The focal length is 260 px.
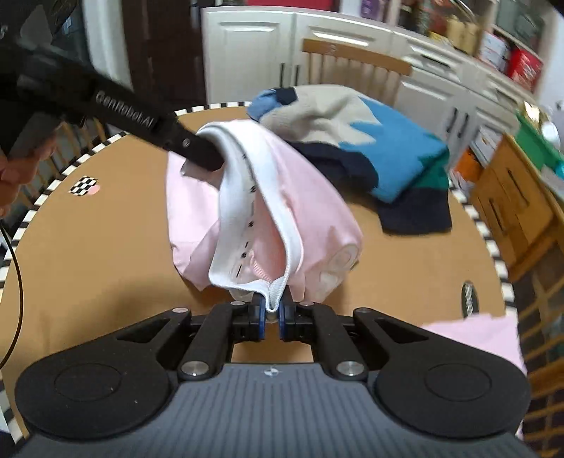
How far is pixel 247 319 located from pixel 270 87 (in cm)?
128.1

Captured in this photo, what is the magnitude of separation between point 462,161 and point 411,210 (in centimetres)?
92.8

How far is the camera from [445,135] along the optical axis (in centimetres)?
103.5

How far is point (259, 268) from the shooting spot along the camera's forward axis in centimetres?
15.2

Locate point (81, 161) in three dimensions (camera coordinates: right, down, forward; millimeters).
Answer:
(-399, -145, 436)

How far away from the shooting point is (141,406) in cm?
3.9

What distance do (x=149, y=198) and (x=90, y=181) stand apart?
0.151 m

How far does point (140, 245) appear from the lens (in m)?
0.311

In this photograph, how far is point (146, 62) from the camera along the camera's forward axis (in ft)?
5.314

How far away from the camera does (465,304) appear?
0.890 ft

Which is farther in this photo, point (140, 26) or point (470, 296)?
point (140, 26)

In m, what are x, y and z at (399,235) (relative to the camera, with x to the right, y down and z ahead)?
(0.185, 0.008, 0.347)

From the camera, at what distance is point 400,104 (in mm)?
1012

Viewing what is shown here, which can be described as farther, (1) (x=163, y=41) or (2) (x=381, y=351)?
(1) (x=163, y=41)

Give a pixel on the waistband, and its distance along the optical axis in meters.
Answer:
[240,211], 0.151 meters

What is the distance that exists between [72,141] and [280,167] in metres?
2.331

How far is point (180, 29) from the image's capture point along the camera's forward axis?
137.5cm

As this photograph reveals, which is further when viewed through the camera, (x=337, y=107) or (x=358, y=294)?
(x=337, y=107)

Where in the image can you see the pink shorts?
(310, 197)
